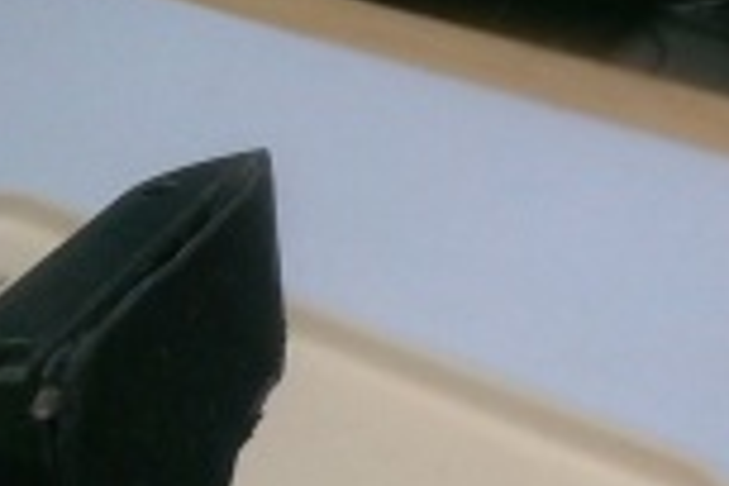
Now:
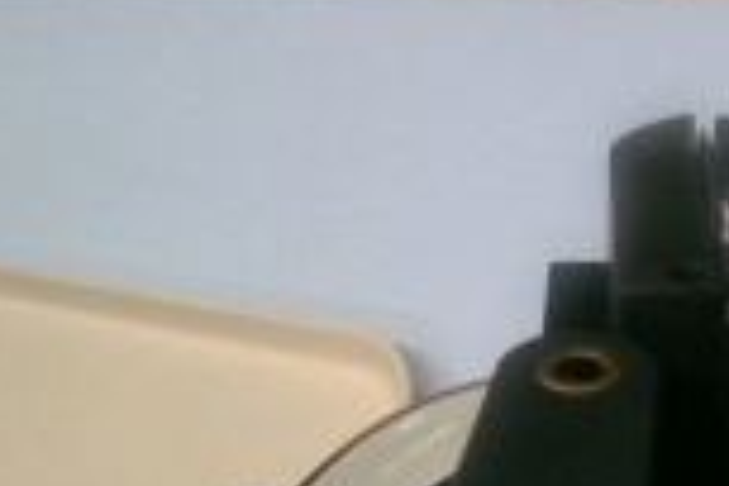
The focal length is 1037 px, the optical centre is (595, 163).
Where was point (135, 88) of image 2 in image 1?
[380, 157]
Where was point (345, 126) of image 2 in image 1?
[606, 251]
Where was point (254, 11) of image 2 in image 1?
[497, 118]
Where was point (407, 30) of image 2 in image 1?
[657, 178]
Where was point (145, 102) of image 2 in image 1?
[392, 173]
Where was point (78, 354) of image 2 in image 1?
[353, 402]
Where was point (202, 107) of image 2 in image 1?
[453, 194]
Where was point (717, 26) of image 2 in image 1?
out of view
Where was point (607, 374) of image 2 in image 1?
on the gripper
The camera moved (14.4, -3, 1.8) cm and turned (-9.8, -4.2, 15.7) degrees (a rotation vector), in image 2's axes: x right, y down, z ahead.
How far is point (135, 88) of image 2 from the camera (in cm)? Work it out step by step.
Same point in image 1: (380, 157)
Lens distortion: small
Corrected for the turn = (380, 157) rotated by (9.8, 4.2, -15.7) degrees = (438, 30)
Disparity in x = 438 - 135 = 303 px
Pixels from centre = 438 - 595 = -157 px
Depth = (focal length * move right - pixels from centre * move ahead) / disparity = (1037 * 14.4 - (-157) * 1.8) / 303 = (14932.8 - (-282.6)) / 303 = 15215.4 / 303 = 50.2 cm
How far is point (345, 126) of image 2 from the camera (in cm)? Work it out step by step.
Same point in image 1: (606, 251)
Lens distortion: small
Corrected for the turn = (606, 251) rotated by (9.8, 4.2, -15.7) degrees = (681, 59)
Disparity in x = 681 - 345 = 336 px
Pixels from centre = 681 - 595 = 86 px
Depth = (focal length * move right - pixels from centre * move ahead) / disparity = (1037 * 14.4 - 86 * 1.8) / 336 = (14932.8 - 154.8) / 336 = 14778 / 336 = 44.0 cm
